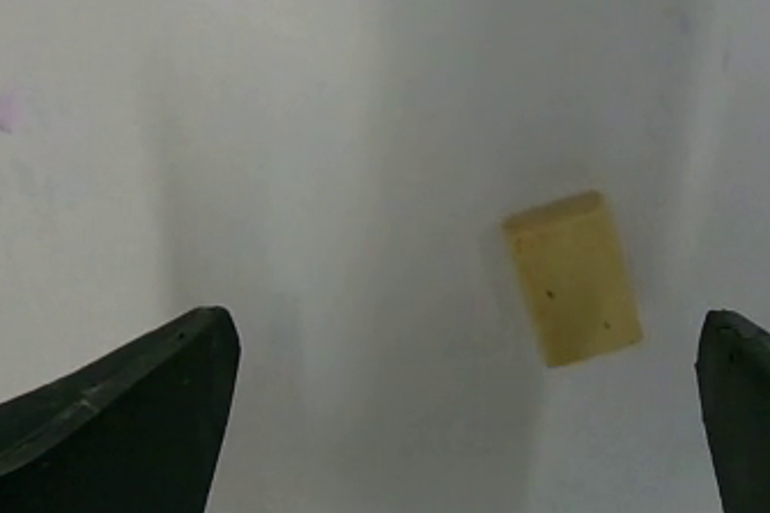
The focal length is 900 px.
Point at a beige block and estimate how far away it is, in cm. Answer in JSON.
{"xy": [566, 242], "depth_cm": 18.9}
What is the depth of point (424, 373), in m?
0.205
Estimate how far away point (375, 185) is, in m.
0.189
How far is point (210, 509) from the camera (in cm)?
21.5
